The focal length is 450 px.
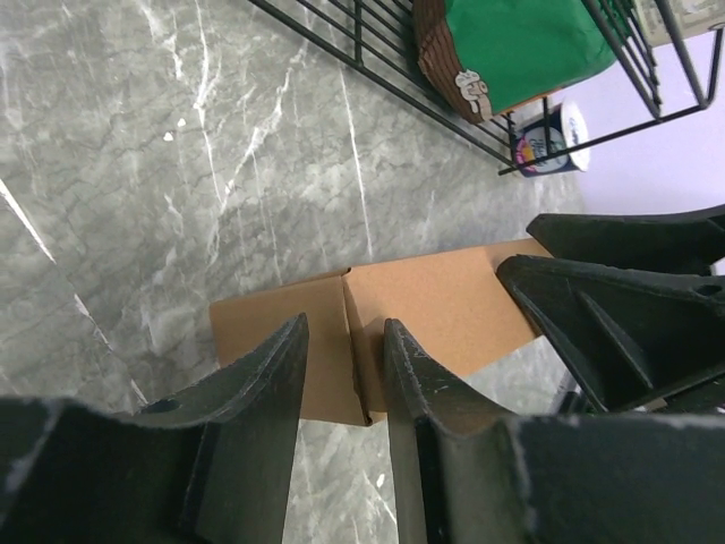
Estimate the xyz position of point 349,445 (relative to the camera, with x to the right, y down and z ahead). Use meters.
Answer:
(-0.007, 0.100, 0.259)

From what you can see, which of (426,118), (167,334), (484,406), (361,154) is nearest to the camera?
(484,406)

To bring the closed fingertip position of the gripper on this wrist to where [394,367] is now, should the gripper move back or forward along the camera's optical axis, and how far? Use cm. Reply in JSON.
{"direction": "back", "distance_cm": 4.4}

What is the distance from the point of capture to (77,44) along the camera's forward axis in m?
0.181

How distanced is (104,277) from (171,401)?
0.123 meters

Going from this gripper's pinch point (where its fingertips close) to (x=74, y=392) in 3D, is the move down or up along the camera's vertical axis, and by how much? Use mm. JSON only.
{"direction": "down", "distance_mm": 27}

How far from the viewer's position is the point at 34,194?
0.538ft

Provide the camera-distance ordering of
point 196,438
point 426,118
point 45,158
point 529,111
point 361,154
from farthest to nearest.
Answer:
1. point 529,111
2. point 426,118
3. point 361,154
4. point 45,158
5. point 196,438

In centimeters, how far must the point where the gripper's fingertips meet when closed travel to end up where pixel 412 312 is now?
2.9

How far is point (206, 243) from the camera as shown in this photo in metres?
0.211

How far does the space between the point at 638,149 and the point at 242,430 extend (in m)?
0.673

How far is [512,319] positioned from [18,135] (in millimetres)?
213

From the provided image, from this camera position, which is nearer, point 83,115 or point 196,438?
point 196,438

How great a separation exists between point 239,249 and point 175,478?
7.04 inches

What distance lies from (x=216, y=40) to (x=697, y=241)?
264 mm

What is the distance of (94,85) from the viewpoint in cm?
18.3

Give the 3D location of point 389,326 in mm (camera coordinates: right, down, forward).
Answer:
(8, 16, 133)

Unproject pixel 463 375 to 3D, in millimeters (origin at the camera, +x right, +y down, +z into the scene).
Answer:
(39, 38, 167)

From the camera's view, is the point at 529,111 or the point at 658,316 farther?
the point at 529,111

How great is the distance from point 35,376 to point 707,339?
0.250 metres

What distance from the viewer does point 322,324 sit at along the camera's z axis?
0.512 ft

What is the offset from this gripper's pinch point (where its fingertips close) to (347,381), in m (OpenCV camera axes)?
(0.001, 0.018, 0.001)

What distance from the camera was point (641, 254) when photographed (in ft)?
0.766

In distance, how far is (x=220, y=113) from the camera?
0.736ft

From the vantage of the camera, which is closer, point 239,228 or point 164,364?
point 164,364

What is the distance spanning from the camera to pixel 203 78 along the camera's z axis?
0.220 meters

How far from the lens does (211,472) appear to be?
5.7 centimetres
